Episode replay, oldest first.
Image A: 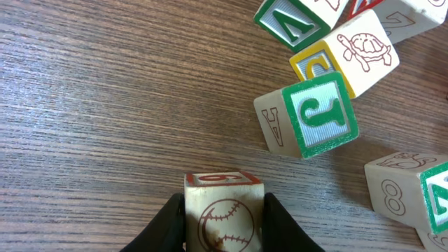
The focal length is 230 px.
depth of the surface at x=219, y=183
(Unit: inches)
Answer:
3.4
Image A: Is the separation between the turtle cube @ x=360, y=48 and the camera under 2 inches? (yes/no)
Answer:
No.
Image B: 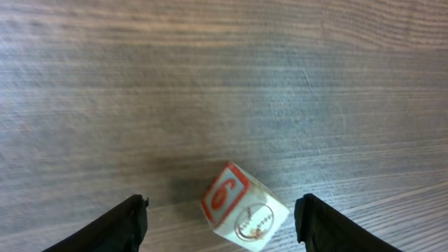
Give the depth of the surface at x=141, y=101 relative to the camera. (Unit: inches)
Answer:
4.2
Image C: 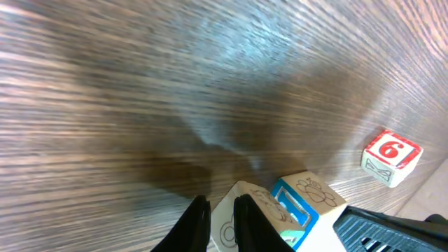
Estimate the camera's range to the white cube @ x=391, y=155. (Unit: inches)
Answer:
7.0
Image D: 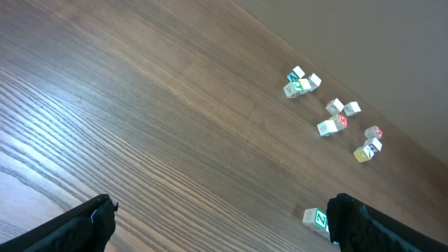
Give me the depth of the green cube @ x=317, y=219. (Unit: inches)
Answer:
16.0
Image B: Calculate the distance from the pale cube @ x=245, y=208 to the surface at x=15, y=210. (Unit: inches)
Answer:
4.0
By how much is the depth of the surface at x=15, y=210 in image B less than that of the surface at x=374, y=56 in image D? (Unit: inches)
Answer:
20.0
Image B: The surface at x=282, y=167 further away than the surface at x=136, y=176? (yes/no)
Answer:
Yes.
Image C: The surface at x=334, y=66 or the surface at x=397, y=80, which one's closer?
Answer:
surface at x=334, y=66
